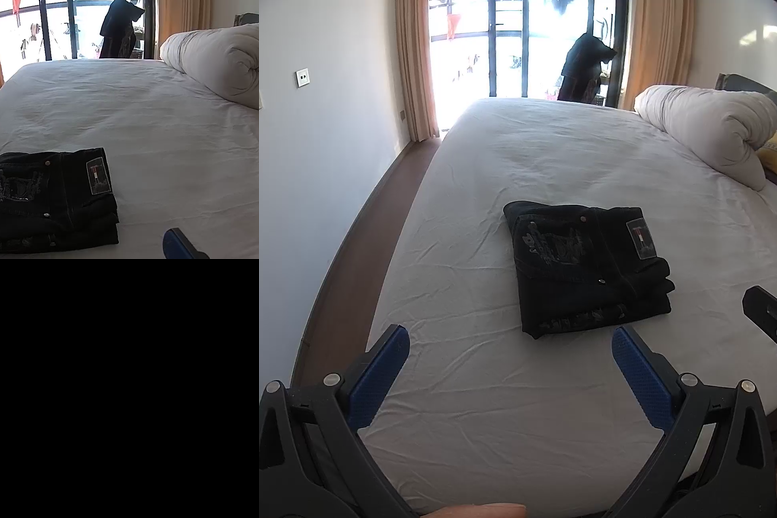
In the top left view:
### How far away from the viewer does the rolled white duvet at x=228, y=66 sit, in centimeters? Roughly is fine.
85 centimeters

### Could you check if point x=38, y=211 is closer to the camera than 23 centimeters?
no

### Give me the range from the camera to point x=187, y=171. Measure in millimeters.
535 millimeters

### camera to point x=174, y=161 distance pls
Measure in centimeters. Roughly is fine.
56 centimeters

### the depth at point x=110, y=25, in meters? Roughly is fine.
1.98 meters

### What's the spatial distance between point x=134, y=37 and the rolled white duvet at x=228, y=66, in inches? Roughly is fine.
63 inches

